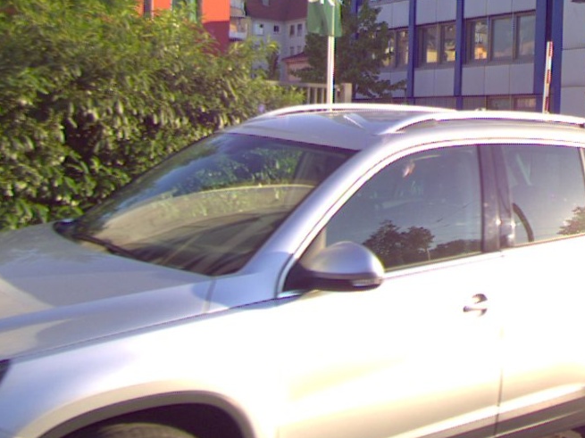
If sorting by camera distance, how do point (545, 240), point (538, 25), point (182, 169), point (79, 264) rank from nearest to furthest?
point (79, 264) → point (545, 240) → point (182, 169) → point (538, 25)

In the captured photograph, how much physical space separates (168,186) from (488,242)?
59.6 inches

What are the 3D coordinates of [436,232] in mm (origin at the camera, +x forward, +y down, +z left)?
(4017, 59, -656)

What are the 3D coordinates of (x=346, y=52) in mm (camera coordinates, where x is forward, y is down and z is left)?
(33118, -6008, -2057)

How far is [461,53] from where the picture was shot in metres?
38.1

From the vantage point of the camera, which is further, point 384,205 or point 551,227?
point 384,205

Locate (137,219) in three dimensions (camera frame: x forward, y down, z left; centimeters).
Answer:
(365, -1, 59)

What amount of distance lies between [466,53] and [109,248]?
36.6m

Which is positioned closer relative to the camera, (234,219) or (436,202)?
(234,219)

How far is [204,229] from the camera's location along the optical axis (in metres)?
3.29

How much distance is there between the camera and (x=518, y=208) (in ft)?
12.1

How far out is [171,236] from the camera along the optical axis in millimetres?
3376

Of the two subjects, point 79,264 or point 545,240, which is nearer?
point 79,264

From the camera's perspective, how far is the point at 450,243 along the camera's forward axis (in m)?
3.93

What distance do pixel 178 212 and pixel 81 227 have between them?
43cm

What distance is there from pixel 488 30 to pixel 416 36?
5116 millimetres

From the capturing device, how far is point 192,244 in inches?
126

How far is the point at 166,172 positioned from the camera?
4.07m

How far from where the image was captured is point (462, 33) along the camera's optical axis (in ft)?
125

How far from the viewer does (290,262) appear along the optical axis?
4.66m

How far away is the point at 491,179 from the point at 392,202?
770mm

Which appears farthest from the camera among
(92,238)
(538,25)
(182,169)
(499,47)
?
(499,47)

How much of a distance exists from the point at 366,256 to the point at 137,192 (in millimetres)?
1059
